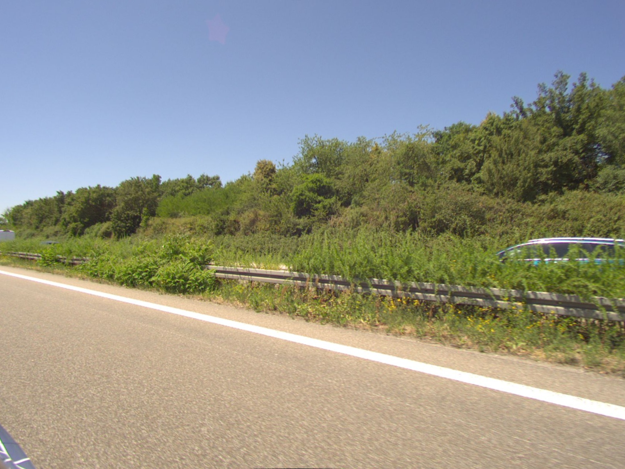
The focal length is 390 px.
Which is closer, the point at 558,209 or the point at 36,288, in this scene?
the point at 36,288

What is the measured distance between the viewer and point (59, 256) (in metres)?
19.2

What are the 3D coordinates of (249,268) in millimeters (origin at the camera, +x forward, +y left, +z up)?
(10944, 1772, -929)

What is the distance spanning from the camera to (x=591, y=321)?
563 cm

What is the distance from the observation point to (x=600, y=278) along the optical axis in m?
5.57

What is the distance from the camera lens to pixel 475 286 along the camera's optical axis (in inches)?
253

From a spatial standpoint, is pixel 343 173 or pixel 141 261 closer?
pixel 141 261

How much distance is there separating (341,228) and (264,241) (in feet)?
30.8

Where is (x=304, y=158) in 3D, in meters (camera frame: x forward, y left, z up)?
(44.39, 0.92, 8.47)

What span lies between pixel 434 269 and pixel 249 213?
132ft

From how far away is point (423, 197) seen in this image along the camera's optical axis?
3249 centimetres

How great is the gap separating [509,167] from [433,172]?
318 inches

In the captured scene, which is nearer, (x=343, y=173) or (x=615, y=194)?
(x=615, y=194)

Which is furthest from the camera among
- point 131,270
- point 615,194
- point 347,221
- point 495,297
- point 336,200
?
point 336,200

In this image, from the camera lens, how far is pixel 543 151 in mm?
28805

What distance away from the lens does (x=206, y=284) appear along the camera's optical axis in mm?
10240

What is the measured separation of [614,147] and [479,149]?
875cm

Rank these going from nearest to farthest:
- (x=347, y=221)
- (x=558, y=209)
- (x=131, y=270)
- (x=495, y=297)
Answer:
1. (x=495, y=297)
2. (x=131, y=270)
3. (x=558, y=209)
4. (x=347, y=221)

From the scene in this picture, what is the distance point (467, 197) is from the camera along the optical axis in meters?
30.1

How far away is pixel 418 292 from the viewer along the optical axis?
686cm

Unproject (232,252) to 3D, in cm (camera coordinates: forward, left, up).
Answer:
(1102, 228, -50)

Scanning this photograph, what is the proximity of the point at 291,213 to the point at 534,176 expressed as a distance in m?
22.0

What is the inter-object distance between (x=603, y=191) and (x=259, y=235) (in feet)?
101
